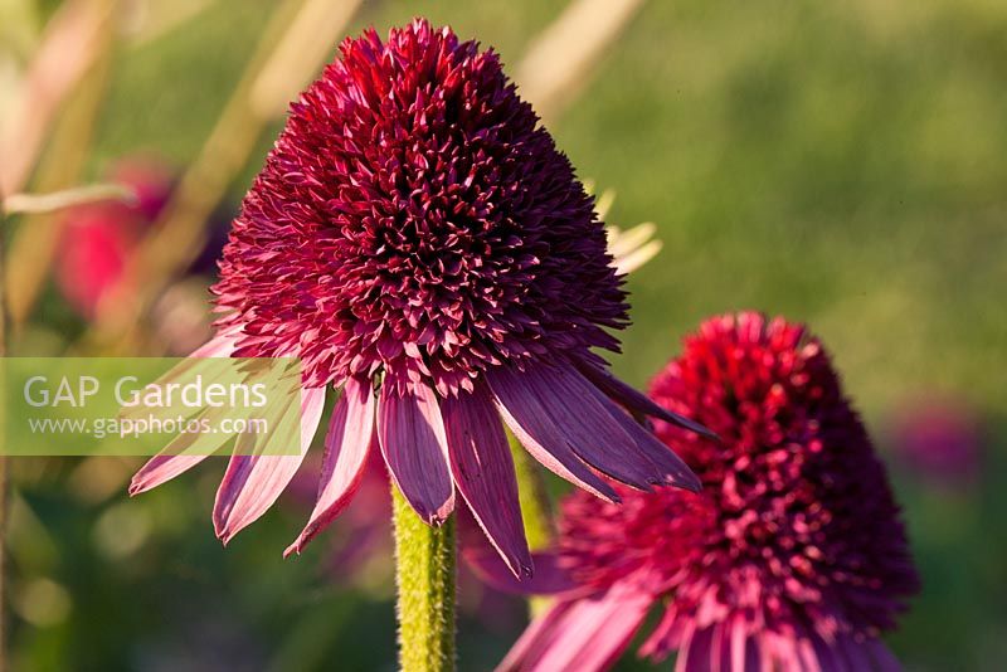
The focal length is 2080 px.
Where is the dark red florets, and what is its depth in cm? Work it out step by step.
Pixel: (416, 224)
Endpoints: (246, 201), (608, 258)
Span in pixels = √((608 − 246)² + (258 − 201)²) = 366 px
True span ≈ 4.4 cm
Depth = focal length × true span / span in pixels = 2080 × 4.4 / 366 = 25.0 cm
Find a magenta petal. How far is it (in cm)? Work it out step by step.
Pixel: (590, 425)
Endpoints: (529, 366), (653, 485)
Span in pixels = √((653 − 529)² + (485 − 366)²) = 172 px
True span ≈ 2.1 cm
Depth = focal length × true span / span in pixels = 2080 × 2.1 / 172 = 25.4 cm
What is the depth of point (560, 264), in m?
0.254
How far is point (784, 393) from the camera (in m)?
0.302
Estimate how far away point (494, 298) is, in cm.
24.9
